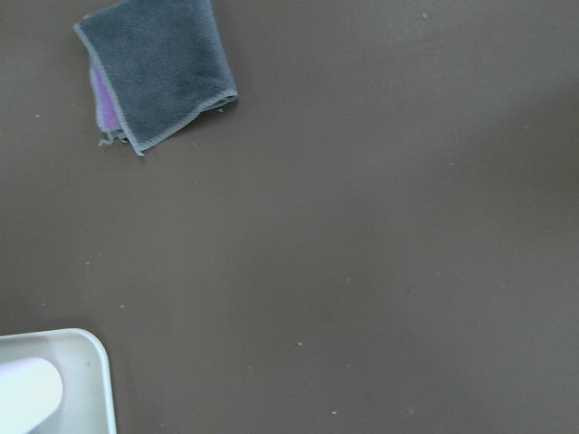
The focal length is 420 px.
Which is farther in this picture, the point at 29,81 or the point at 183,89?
the point at 29,81

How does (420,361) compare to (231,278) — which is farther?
(231,278)

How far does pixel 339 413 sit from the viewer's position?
1.095ft

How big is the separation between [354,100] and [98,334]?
1.008ft

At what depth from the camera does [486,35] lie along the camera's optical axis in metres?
0.317

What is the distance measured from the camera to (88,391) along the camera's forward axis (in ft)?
1.252

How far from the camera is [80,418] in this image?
0.383 meters

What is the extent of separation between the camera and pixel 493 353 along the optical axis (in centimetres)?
31.1

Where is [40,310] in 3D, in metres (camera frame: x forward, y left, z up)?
(0.396, 0.238, -0.090)

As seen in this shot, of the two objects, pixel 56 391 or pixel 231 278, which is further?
pixel 56 391

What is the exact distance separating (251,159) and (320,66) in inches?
3.75

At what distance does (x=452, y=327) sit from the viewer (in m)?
0.318

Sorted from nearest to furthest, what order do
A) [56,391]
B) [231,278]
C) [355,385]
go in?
[355,385] → [231,278] → [56,391]

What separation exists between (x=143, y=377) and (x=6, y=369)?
4.59 inches

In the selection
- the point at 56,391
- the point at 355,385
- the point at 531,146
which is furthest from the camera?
the point at 56,391

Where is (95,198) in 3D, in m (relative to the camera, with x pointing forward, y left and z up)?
(0.386, 0.180, 0.016)

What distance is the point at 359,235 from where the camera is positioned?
33.4 cm

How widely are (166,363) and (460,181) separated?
0.289 m

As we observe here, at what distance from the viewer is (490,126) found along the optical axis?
31.5cm

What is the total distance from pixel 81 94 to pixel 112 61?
1.88 inches

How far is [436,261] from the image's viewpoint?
0.321 meters

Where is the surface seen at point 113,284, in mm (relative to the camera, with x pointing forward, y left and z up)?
(380, 161, -62)

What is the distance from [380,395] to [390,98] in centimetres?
23.4
